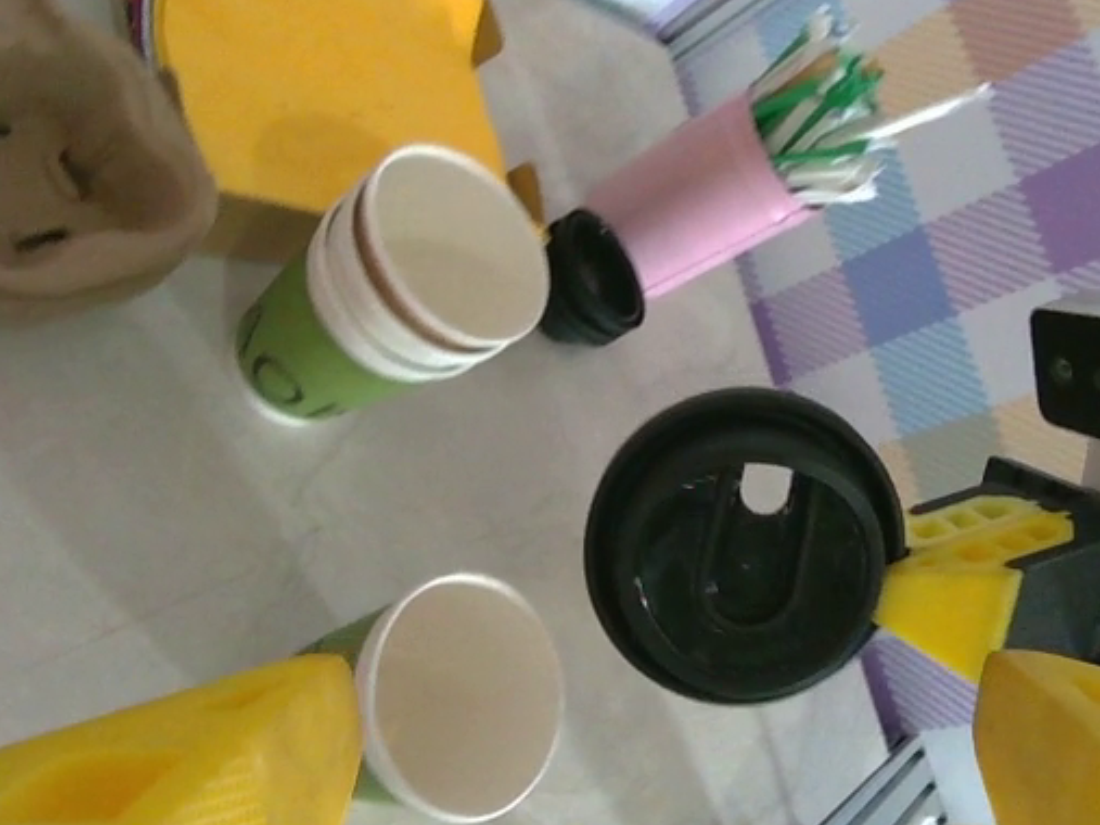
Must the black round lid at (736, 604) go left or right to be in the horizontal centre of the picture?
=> left
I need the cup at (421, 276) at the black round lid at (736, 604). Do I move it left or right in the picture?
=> right
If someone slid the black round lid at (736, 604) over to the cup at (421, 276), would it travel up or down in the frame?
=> up
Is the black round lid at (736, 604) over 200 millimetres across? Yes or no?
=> No.
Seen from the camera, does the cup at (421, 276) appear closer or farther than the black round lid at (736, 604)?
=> farther
